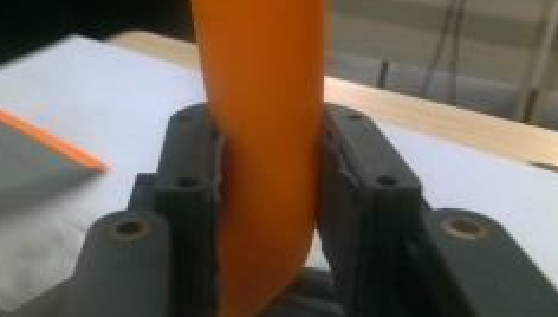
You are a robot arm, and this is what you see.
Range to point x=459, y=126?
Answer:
19.6 inches
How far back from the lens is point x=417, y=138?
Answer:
17.4 inches
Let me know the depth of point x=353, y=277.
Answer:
3.3 inches
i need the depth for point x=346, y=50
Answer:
65.9 inches
